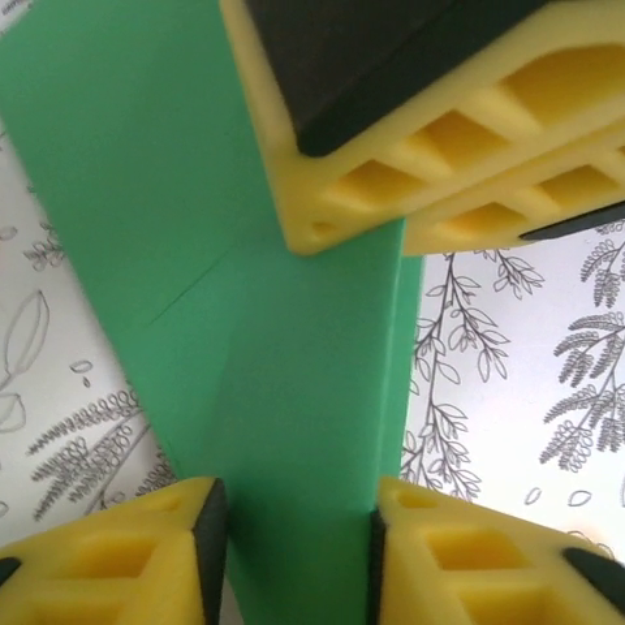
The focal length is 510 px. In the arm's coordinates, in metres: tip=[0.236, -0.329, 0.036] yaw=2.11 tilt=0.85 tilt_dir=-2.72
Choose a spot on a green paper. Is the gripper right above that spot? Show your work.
Green paper: pixel (263, 354)
Spot straight below the gripper: (290, 498)
Error right in the image: about -0.006 m
Error up in the image: about 0.026 m
Image right, in the arm's axes = (cos(yaw), sin(yaw)) = (cos(2.11), sin(2.11)) = (-0.513, 0.858)
Image up, in the arm's axes = (-sin(yaw), cos(yaw)) = (-0.858, -0.513)
Move = error right * image right + error up * image up = -0.006 * (-0.513, 0.858) + 0.026 * (-0.858, -0.513) = (-0.019, -0.018) m
Target = tip + move = (0.236, -0.329) + (-0.019, -0.018) = (0.217, -0.347) m
Length of the move = sqrt((-0.019)^2 + (-0.018)^2) = 0.026 m
Lined up (within 0.02 m)? 0.026 >= 0.02, so no
